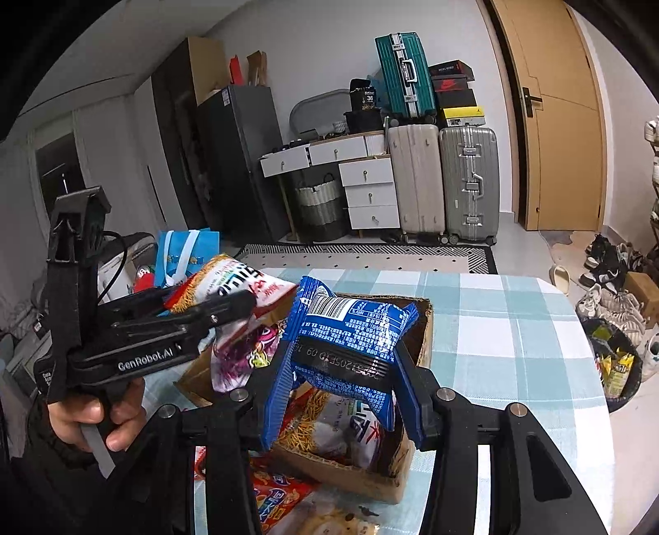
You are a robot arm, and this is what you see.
Q: From the camera, how far is the spot at pixel [253, 261]?
A: 2.15 m
Q: When you look at this photo, can you tell me which of the two, the spot at pixel [266, 145] or the spot at pixel [351, 98], is positioned farther away from the camera that took it?
A: The spot at pixel [266, 145]
Q: I need to know which is nearer the camera, the spot at pixel [190, 430] or the spot at pixel [351, 406].
A: The spot at pixel [190, 430]
